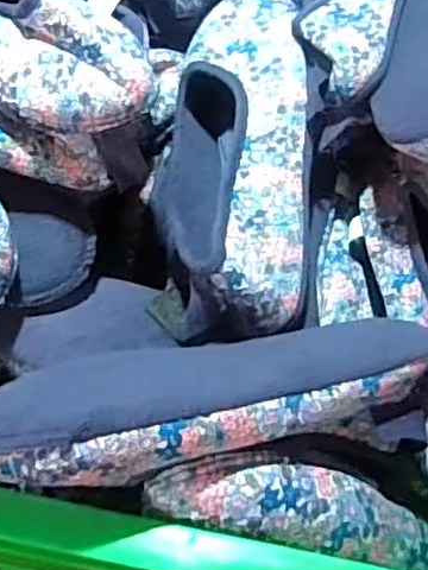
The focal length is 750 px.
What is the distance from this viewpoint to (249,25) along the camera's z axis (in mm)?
534

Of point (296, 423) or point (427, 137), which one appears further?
point (427, 137)

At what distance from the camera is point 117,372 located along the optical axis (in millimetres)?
411

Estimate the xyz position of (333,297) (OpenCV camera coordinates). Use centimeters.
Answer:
(8.6, 0.8, 54.2)

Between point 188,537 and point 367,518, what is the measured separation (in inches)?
4.05

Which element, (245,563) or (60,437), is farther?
(245,563)

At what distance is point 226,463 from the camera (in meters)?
0.414

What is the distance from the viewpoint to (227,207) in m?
0.491

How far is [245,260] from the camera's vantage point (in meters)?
0.476

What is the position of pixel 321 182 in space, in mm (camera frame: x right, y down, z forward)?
(81, -78, 558)

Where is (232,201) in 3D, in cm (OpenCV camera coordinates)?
(1.2, -5.6, 49.6)

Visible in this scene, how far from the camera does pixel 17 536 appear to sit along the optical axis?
41.2 centimetres

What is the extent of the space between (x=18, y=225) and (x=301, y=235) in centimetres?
18.4

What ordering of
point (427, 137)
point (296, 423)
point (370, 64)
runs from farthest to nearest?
1. point (370, 64)
2. point (427, 137)
3. point (296, 423)

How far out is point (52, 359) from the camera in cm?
48.5

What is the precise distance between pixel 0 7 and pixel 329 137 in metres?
0.239

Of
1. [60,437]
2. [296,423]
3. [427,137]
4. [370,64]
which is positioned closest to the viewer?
[60,437]

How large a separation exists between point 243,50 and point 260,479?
0.975 ft

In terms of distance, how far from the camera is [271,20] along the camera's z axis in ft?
1.734

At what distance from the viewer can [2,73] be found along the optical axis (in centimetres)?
45.0

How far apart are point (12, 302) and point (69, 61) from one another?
15.8 cm

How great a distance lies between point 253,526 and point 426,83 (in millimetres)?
290

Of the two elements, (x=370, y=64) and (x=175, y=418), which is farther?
(x=370, y=64)
